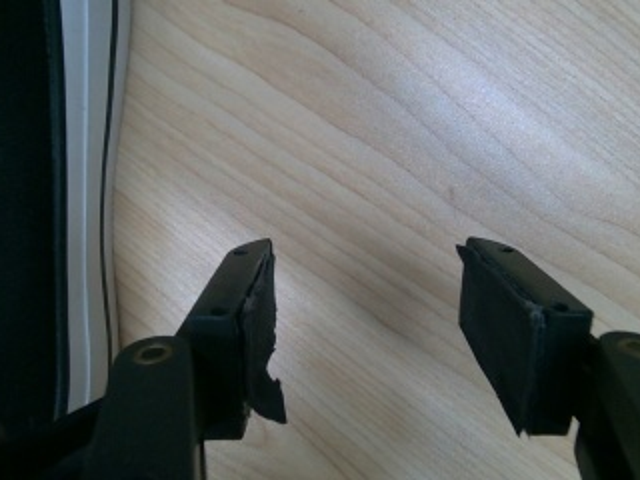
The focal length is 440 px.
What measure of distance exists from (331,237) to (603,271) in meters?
0.091

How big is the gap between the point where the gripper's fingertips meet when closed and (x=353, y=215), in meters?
0.034

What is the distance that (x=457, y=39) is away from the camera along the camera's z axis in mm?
139

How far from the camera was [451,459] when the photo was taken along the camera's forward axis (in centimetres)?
14.5

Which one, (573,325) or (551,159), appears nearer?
(573,325)

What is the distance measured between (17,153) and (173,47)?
6.0 centimetres

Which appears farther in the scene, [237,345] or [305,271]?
[305,271]

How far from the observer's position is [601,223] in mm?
140

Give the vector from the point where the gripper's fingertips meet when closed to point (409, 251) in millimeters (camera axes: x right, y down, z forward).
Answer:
(17, -3, 30)

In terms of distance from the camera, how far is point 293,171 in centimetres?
14.2

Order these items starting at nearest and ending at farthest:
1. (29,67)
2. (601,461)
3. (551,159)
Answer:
1. (601,461)
2. (29,67)
3. (551,159)

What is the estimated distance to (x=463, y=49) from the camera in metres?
0.139

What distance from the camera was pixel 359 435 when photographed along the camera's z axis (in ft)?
0.478

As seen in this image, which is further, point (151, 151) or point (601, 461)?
point (151, 151)

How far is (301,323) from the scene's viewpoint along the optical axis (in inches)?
5.69

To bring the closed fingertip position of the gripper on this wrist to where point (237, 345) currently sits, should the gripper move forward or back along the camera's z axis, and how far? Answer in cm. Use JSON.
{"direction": "back", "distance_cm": 4.2}

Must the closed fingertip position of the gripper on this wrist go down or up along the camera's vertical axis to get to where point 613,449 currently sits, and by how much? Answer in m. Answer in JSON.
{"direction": "down", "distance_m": 0.023}

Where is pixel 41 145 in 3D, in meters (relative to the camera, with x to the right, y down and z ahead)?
(-0.070, -0.024, 0.110)

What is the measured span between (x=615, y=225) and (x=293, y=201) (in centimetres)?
10.7

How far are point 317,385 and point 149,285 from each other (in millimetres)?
65

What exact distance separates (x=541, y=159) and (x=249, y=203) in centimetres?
9.7

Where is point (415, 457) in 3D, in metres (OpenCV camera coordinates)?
(0.032, 0.073, 0.145)

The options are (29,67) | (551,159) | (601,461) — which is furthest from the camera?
(551,159)

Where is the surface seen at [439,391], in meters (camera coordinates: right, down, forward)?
(0.040, 0.051, 0.144)

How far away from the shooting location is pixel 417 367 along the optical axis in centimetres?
14.4

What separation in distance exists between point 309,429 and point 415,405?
0.120 ft

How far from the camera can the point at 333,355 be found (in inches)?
5.69
